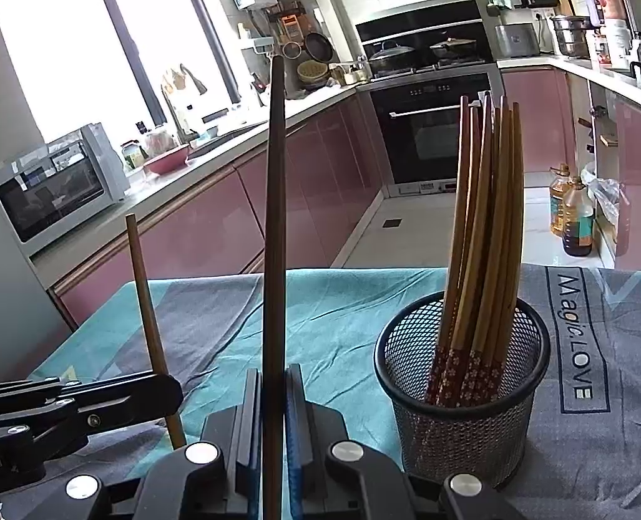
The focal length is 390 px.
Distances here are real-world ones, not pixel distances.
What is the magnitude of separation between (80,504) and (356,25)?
285.4cm

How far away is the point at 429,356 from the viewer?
217mm

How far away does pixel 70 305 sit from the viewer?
0.670 m

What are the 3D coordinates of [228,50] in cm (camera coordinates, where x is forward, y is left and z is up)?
(211.2, 53.5, 133.1)

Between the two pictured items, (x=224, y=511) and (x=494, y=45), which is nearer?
(x=224, y=511)

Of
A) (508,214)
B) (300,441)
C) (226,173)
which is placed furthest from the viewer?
(226,173)

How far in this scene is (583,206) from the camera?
4.440 ft

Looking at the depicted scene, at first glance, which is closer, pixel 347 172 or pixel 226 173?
pixel 226 173

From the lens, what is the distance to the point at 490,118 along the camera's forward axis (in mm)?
190

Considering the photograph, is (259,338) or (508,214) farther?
(259,338)

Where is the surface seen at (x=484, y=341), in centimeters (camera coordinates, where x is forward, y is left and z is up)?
(18.0, -8.4, -4.0)

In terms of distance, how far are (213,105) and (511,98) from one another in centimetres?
172.1

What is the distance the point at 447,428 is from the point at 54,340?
68.6 cm

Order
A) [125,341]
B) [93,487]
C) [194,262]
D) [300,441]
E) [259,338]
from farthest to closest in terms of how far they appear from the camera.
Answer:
[194,262]
[125,341]
[259,338]
[300,441]
[93,487]

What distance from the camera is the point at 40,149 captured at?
0.746 meters

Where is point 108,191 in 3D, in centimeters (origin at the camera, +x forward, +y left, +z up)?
(91.7, 56.6, 19.5)

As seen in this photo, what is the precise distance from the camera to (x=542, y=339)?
0.154 m

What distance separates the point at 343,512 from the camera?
6.2cm

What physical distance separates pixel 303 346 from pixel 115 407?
23.4 cm

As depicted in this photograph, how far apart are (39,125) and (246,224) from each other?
938 mm

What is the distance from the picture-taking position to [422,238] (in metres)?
1.933

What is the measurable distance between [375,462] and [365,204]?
218.7cm

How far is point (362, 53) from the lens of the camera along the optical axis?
2.473 m
